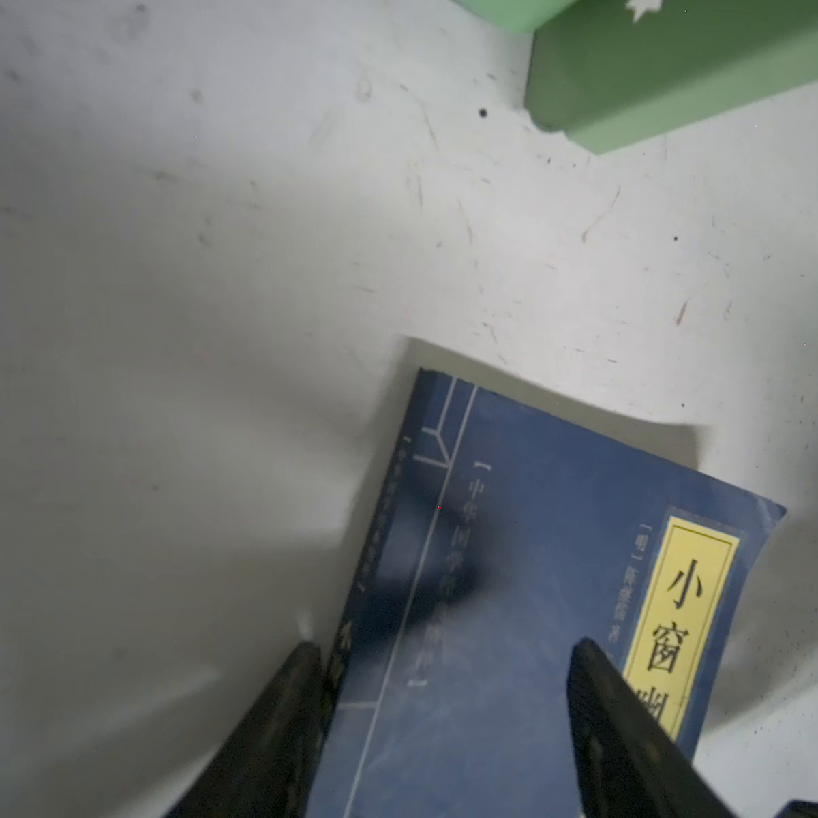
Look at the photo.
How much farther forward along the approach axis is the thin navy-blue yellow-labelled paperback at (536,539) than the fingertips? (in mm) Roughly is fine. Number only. 22
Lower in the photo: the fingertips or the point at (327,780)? the point at (327,780)
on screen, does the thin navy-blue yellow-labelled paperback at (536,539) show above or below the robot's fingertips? above
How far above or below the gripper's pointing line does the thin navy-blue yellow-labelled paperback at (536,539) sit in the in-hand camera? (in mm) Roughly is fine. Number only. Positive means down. -11
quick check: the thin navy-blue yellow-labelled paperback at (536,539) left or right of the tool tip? right
